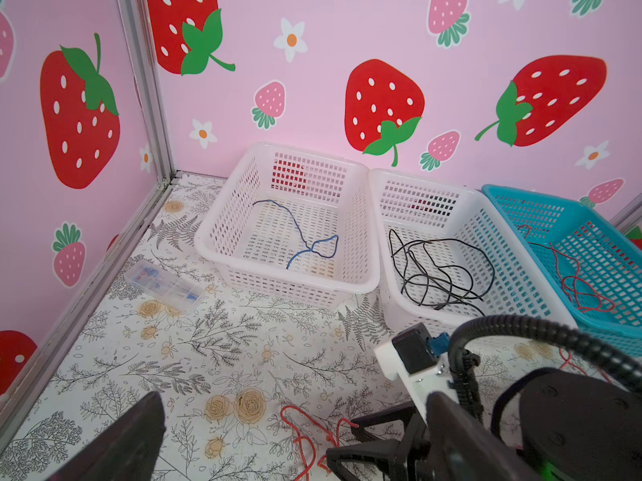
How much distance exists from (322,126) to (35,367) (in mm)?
627

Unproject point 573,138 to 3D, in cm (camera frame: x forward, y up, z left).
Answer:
(66.6, 21.1, -55.6)

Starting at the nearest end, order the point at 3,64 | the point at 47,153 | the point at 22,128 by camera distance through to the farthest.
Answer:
the point at 3,64 → the point at 22,128 → the point at 47,153

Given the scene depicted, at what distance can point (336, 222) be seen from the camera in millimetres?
612

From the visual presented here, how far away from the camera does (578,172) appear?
0.718 meters

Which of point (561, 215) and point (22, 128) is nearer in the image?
point (22, 128)

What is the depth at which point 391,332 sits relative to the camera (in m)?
0.443

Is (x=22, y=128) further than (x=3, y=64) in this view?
Yes

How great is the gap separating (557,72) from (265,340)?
72.5 centimetres

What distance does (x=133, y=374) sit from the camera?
31.6cm

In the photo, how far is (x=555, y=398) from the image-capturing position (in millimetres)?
165

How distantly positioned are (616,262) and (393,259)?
446 mm

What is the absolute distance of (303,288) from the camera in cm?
39.2

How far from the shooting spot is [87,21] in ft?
1.250

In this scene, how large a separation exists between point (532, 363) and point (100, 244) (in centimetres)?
76.5

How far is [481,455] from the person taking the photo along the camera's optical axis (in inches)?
2.69

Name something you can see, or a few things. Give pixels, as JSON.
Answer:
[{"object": "clear compartment box", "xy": [165, 287]}]

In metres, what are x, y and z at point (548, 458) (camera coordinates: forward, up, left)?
(0.146, -0.106, -0.117)
